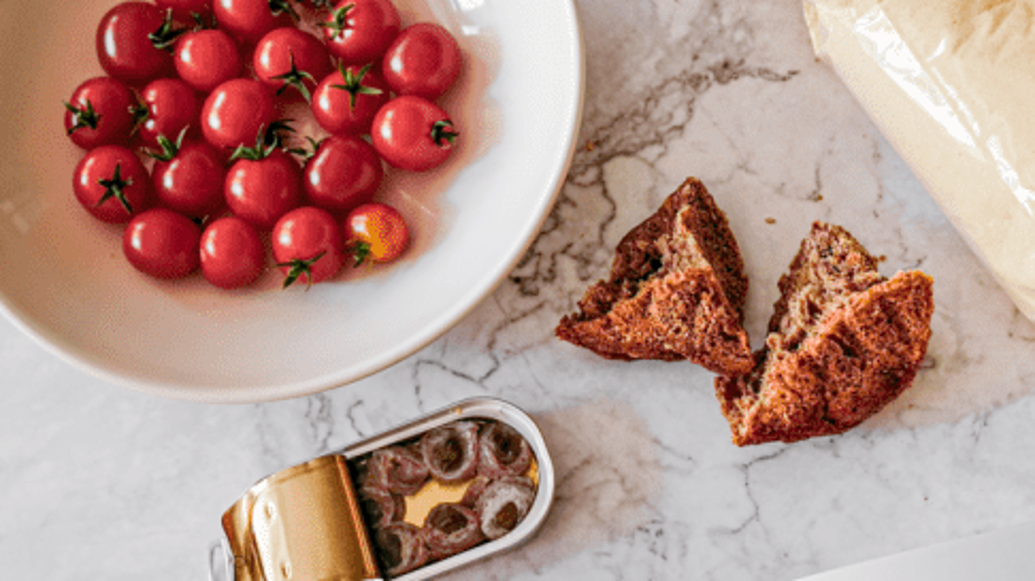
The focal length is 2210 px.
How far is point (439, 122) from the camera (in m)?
0.666
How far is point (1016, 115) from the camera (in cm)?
64.7
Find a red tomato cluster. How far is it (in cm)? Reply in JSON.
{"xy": [231, 118], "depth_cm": 67.2}
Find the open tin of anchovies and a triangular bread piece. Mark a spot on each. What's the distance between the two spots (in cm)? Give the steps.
Open tin of anchovies: at (386, 511), depth ≈ 66.9 cm
Triangular bread piece: at (831, 343), depth ≈ 66.2 cm
Gap in the image plane ≈ 14.4 cm
Depth gap = 66.9 - 66.2 = 0.7 cm
Total distance = √(gap in the image plane² + depth gap²) = √(14.4² + 0.7²) = 14.4 cm
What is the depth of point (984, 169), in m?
0.654
